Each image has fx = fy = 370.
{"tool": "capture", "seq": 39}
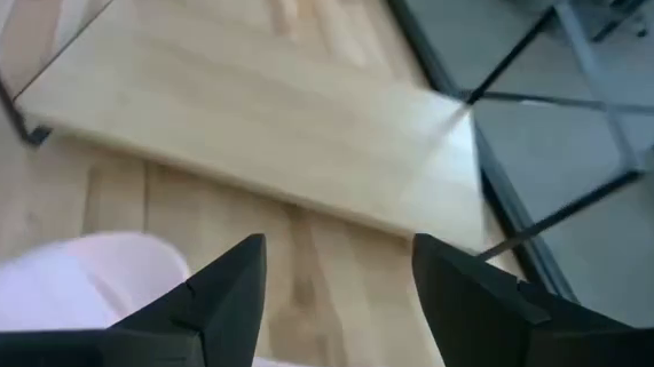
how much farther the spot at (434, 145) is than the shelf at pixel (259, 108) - 53 millimeters.
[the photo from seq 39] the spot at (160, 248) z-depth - 285 millimeters.
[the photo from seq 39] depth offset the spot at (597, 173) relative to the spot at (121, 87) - 1780 millimeters.
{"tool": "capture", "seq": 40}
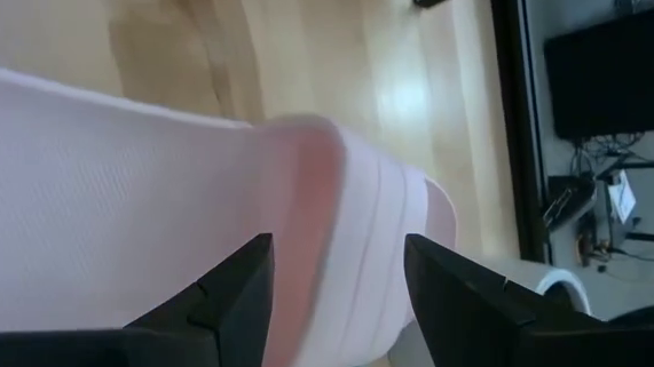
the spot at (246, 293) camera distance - 70 millimeters.
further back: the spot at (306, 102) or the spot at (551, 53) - The spot at (551, 53).
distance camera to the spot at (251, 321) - 74 millimeters.
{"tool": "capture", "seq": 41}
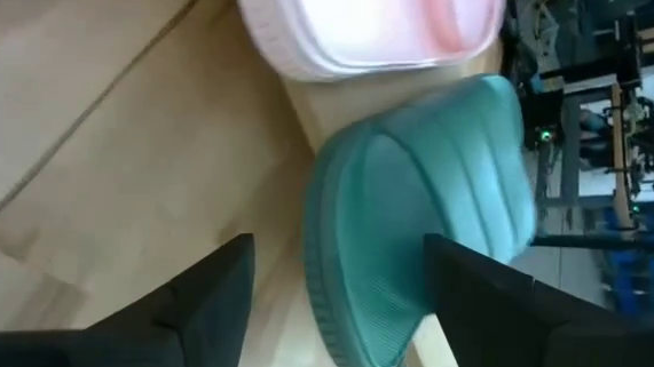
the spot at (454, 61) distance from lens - 227 millimeters.
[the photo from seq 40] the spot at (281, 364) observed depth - 144 millimeters.
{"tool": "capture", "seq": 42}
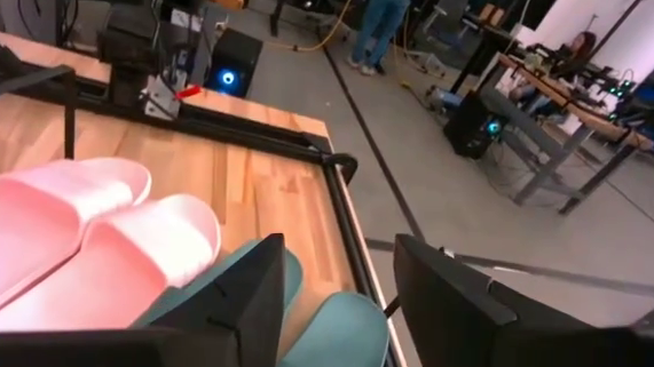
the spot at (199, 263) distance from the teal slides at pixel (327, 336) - 139 millimeters.
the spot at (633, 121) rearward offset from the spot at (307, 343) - 2517 millimeters.
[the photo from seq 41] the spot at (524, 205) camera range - 201 millimeters.
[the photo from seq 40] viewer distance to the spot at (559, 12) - 2144 millimeters.
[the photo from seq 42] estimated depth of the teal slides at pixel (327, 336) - 356 millimeters.
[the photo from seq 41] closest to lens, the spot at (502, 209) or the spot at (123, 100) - The spot at (123, 100).
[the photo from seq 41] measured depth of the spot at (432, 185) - 149 millimeters.
